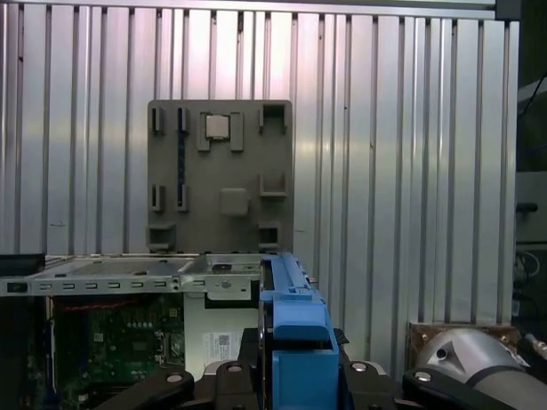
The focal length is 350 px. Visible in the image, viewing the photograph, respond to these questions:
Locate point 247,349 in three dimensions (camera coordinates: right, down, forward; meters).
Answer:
(-0.010, 0.055, 0.134)

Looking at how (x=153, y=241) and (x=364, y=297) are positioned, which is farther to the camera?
(x=364, y=297)

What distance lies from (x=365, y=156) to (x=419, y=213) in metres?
0.12

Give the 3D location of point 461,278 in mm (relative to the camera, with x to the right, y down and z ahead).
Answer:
(282, 111, 530)

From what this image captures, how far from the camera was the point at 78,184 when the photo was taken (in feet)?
1.67

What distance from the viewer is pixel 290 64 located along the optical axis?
20.55 inches

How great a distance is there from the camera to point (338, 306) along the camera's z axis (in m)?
0.52

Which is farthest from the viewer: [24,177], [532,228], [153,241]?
[532,228]

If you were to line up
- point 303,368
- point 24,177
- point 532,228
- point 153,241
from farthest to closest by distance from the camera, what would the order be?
1. point 532,228
2. point 24,177
3. point 153,241
4. point 303,368

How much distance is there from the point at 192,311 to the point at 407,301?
1.091 ft

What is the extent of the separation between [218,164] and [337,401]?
1.390 ft

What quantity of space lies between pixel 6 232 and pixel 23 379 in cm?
20.8

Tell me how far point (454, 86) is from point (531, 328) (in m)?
1.31

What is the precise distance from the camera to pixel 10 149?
50.5cm

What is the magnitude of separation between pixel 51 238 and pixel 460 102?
63.9 cm

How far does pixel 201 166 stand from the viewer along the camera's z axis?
507mm

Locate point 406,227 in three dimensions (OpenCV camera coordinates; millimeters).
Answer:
(198, 33, 527)

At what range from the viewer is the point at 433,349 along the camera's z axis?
0.50 meters

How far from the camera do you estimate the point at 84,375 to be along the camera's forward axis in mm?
486

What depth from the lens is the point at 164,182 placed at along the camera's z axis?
19.88 inches

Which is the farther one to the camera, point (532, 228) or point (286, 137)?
point (532, 228)

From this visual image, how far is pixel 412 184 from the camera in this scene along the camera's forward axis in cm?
52.9

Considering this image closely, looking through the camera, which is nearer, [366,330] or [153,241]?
[153,241]
